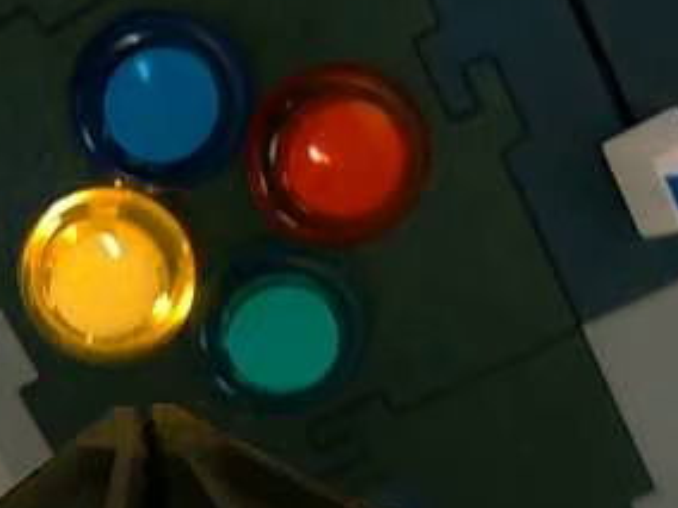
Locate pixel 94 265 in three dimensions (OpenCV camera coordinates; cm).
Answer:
(-4.4, 0.2, 17.9)

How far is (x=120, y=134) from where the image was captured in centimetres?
17.2

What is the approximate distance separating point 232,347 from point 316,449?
0.030 metres

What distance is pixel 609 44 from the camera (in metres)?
0.191

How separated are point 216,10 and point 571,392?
97 millimetres

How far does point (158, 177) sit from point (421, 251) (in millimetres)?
50

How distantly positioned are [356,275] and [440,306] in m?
0.016

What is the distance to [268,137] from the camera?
0.592 feet

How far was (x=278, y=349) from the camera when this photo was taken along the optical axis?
18.4cm

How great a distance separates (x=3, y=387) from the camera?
0.185 meters

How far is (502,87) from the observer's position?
0.189 m

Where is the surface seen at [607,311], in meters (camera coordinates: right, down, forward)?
(0.047, 0.011, 0.202)

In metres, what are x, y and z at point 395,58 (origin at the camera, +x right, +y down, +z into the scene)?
(0.009, -0.034, 0.185)

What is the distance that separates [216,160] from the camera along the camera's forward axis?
18.0 centimetres

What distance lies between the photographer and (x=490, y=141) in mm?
191

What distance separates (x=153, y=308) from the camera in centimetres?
18.3

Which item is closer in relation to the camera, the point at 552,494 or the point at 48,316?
the point at 48,316

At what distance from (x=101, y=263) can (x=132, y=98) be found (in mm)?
31
